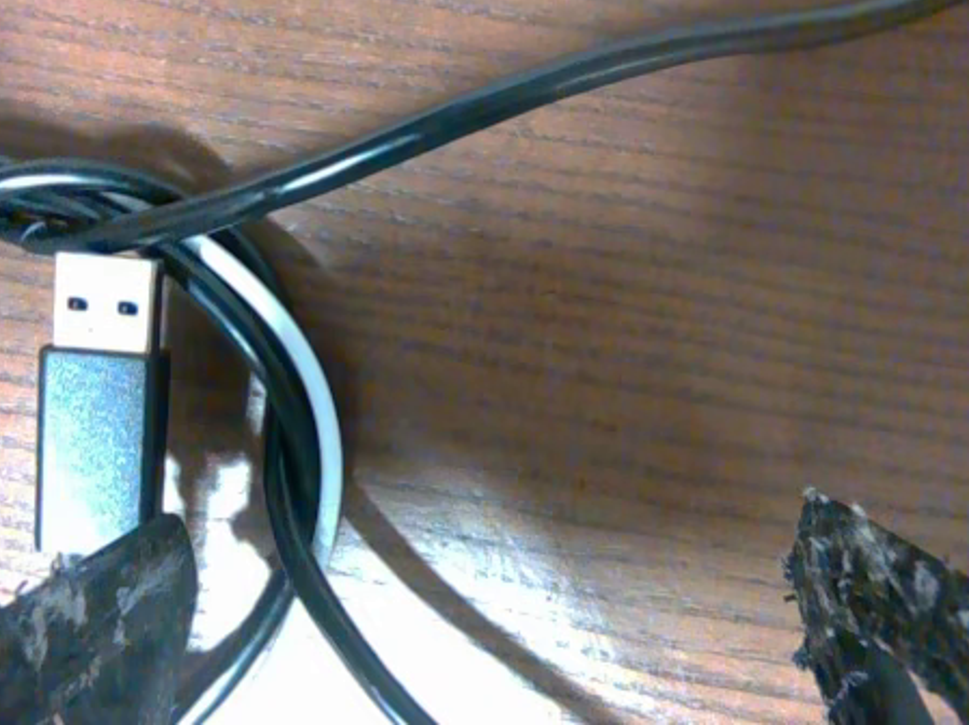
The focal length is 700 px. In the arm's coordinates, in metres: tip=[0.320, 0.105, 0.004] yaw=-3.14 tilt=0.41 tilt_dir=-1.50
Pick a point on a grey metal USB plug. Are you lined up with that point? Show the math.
Grey metal USB plug: at (106, 372)
Where the gripper would land: (479, 555)
Offset right in the picture ~ -0.051 m
Offset up in the picture ~ 0.029 m
Picture right, in the arm's axes = (cos(yaw), sin(yaw)) = (cos(-3.14), sin(-3.14)) = (-1.000, -0.002)
Picture up, in the arm's axes = (-sin(yaw), cos(yaw)) = (0.002, -1.000)
Move = offset right * picture right + offset up * picture up = -0.051 * (-1.000, -0.002) + 0.029 * (0.002, -1.000) = (0.051, -0.029) m
Target = tip + move = (0.320, 0.105) + (0.051, -0.029) = (0.371, 0.076) m
Length of the move = sqrt(0.051**2 + (-0.029)**2) = 0.059 m
Lined up (within 0.02 m)? 0.059 >= 0.02, so no
